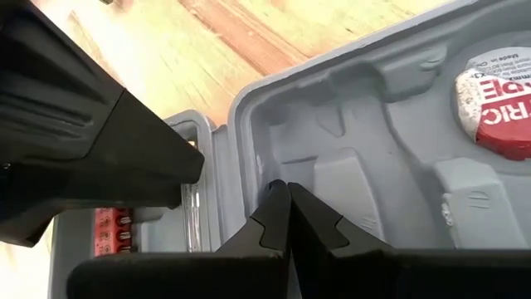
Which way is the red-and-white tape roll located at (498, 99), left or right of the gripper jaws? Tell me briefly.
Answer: Right.
